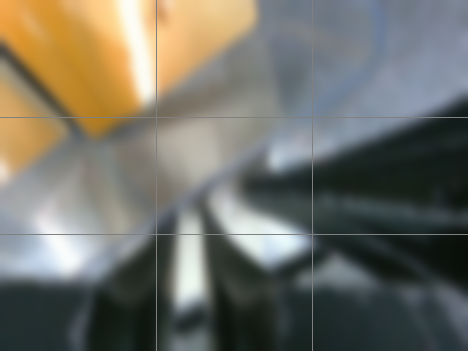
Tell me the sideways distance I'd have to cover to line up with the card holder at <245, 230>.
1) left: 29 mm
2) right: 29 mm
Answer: 2
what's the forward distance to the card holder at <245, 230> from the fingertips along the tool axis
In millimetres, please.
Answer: 10 mm
